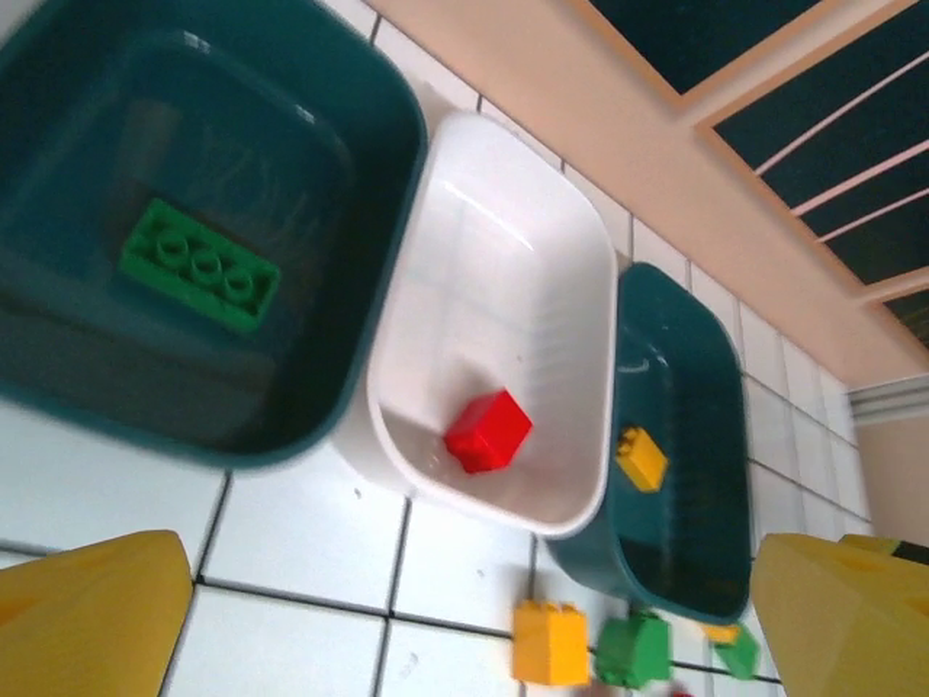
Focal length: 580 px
1. To pan the camera from the red brick @ [488, 431] toward the green brick @ [198, 265], which way should it turn, right or left?
left
2. Should I advise someone starting from the red brick @ [488, 431] to search to the right in the image for the green brick @ [198, 265]?
no
3. If the image were cropped to keep only x < width / 2, would the part of the teal tub @ [312, 102] be cut out?
no
